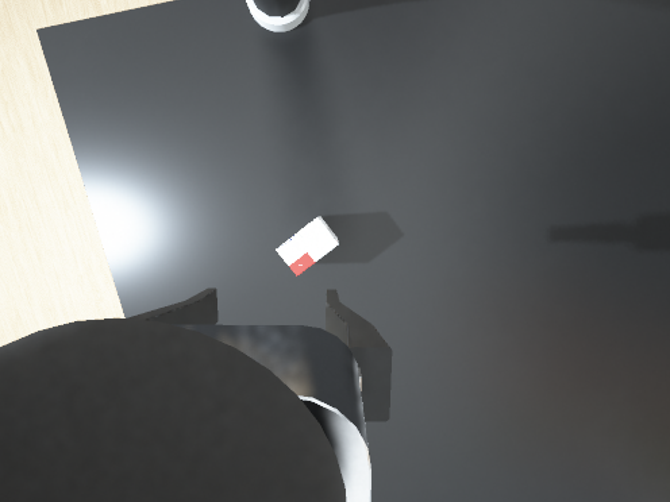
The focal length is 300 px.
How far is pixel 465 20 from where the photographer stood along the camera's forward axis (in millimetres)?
441

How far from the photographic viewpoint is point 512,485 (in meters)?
0.541

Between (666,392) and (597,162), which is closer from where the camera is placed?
(597,162)

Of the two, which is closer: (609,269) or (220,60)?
(220,60)

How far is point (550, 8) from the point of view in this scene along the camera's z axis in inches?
17.35

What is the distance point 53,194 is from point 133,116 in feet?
3.121

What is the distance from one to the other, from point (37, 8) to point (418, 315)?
5.066 ft

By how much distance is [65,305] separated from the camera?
3.740 feet

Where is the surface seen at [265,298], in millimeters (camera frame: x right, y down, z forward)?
(-114, 79, 491)

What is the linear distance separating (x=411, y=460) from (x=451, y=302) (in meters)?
0.294

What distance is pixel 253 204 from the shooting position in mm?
472

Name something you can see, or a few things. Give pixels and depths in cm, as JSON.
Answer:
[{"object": "box", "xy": [308, 246], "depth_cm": 38.7}]

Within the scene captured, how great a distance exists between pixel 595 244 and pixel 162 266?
2.298 ft

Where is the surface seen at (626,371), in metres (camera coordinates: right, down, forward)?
(0.503, 0.210, 0.516)

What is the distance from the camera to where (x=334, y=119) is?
0.457 m

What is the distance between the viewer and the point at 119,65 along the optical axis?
444mm

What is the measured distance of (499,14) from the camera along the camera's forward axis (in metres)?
0.441
